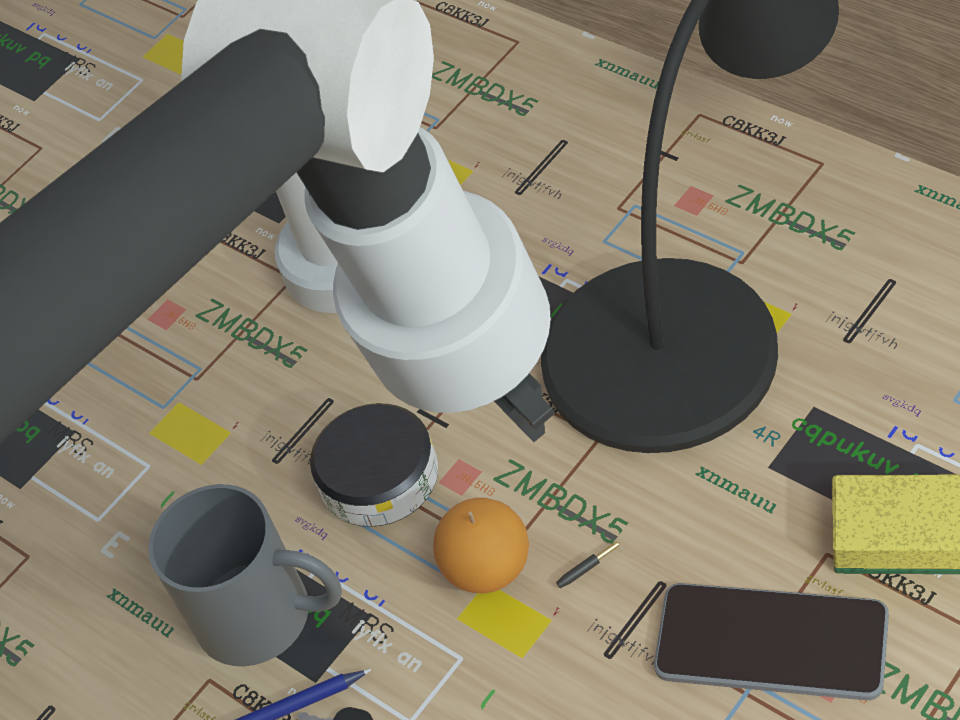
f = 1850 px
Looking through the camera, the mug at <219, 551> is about 1.25 m away.
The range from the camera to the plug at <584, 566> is 1.21 m.
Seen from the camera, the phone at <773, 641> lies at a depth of 1.16 m.
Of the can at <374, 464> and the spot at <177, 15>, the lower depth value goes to the can at <374, 464>.
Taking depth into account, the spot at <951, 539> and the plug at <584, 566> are 0.23 m apart.
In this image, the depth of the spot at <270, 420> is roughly 1.34 m.
